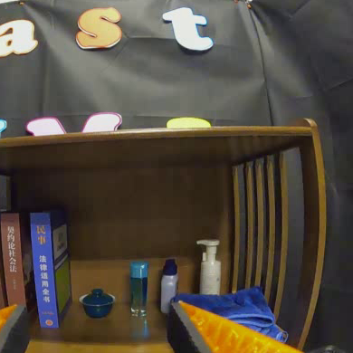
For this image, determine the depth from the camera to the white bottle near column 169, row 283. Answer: 560 mm
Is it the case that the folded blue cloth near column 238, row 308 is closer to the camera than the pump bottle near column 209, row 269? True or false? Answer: true
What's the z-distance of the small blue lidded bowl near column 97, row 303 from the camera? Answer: 510 mm
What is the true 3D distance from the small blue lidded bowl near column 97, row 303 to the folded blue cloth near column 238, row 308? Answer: 269 mm
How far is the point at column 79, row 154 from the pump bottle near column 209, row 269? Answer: 367 mm
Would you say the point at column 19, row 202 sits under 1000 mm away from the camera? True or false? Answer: true
